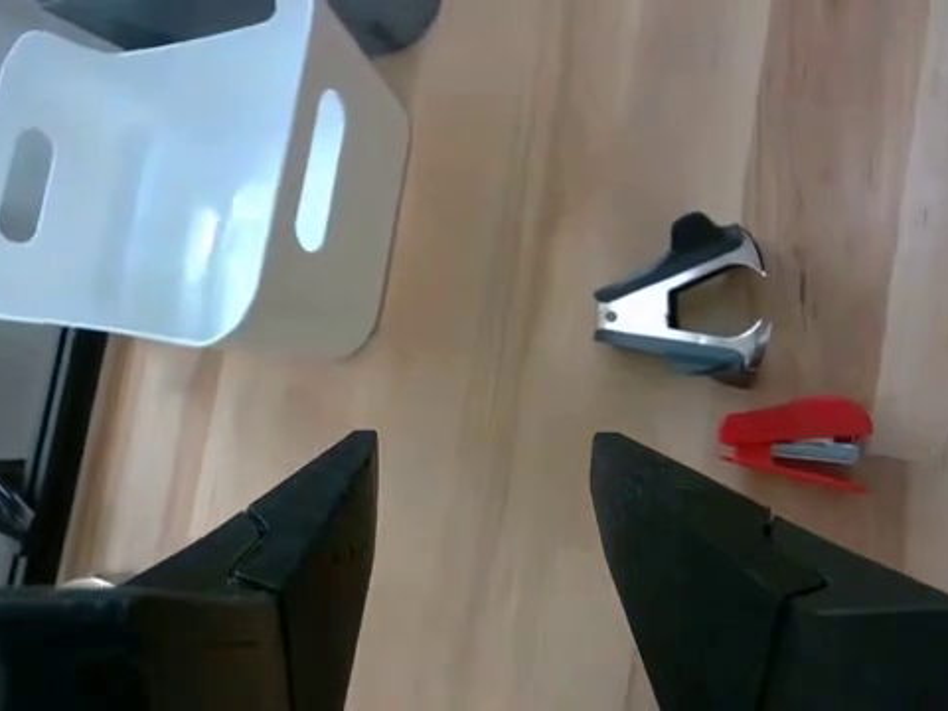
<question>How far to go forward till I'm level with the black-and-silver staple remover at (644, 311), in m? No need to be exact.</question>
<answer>Approximately 0.11 metres.</answer>
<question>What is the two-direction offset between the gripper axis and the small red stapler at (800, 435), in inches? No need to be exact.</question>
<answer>Move the gripper 4 inches right and 1 inch down.</answer>
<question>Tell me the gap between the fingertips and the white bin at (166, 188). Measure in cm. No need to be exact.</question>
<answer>About 31 centimetres straight-line.</answer>
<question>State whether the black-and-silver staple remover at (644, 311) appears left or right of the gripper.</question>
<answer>Right, no doubt.</answer>
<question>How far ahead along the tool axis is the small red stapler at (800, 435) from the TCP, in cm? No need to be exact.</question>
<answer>7 centimetres forward.</answer>
